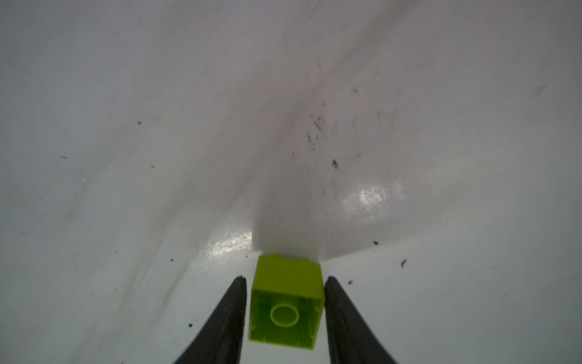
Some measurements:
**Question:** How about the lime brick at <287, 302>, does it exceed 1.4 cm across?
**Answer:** yes

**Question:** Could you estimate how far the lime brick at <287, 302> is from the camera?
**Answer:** 8.8 cm

